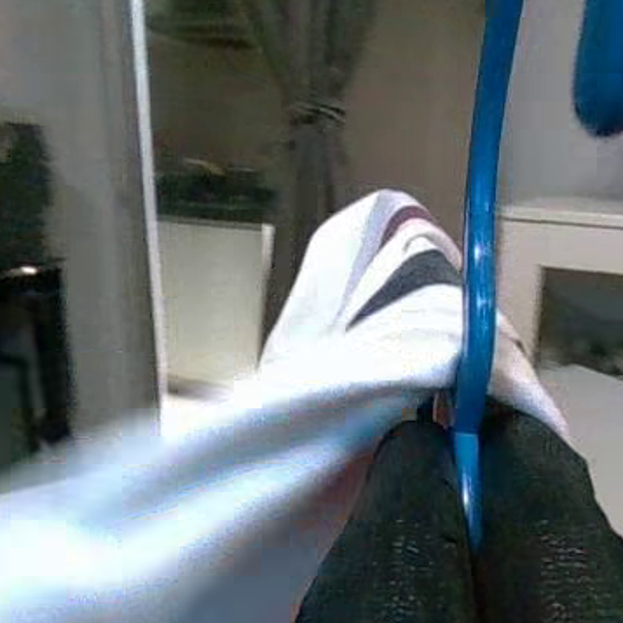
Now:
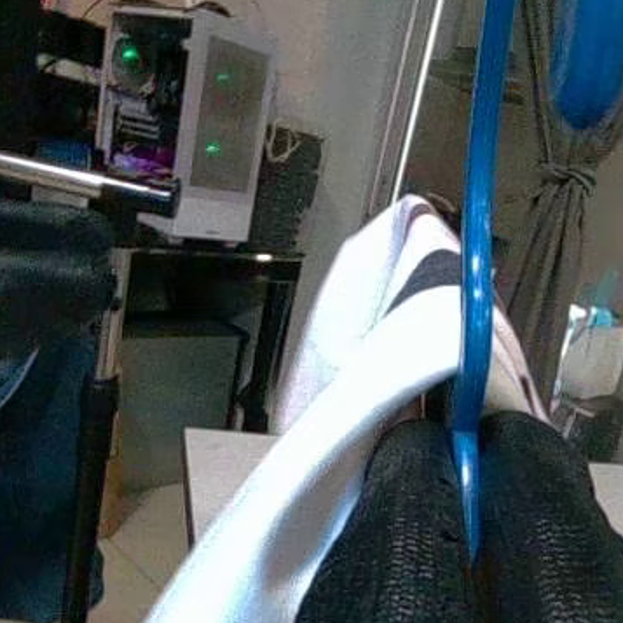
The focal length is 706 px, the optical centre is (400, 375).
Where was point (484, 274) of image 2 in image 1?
moved
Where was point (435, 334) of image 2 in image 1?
moved
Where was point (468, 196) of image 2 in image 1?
moved
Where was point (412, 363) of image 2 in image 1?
moved
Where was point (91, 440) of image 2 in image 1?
out of view
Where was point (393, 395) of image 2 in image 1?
moved
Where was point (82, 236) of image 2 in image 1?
out of view
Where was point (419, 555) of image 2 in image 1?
on the gripper
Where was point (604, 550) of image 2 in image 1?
on the gripper
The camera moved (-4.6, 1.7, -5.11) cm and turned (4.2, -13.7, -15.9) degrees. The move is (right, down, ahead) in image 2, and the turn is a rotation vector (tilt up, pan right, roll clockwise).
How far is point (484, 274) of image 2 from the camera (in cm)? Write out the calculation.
Match in image 1: it moved, so can't triangulate
Estimated depth ≈ 8.8 cm
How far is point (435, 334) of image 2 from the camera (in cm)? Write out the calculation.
Match in image 1: it moved, so can't triangulate
Estimated depth ≈ 9.6 cm
